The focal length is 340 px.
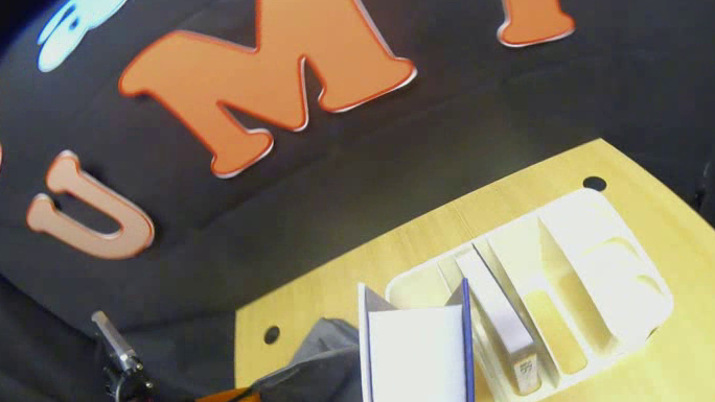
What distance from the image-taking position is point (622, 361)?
332mm

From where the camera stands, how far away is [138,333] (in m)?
0.669

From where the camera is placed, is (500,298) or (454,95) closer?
(500,298)

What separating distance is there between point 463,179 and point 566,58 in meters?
0.366

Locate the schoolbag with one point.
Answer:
(306, 395)

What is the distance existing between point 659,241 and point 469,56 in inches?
19.94

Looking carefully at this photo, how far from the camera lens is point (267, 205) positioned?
61.5cm

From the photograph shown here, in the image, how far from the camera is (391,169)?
24.79 inches

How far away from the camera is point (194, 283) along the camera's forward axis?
2.203ft

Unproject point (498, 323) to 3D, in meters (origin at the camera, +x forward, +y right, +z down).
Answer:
(0.298, 0.144, 0.139)

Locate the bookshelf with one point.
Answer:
[568, 281]

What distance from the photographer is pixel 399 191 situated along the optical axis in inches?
26.74

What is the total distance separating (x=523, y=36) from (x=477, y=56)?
96 millimetres

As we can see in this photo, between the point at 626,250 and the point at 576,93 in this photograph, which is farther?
the point at 576,93

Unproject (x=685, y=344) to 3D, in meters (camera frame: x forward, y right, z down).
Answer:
(0.283, 0.509, 0.215)

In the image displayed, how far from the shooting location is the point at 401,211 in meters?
0.729

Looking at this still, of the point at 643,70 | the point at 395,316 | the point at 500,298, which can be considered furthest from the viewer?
the point at 643,70

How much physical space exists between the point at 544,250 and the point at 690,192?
2.610 ft

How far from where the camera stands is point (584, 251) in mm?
368
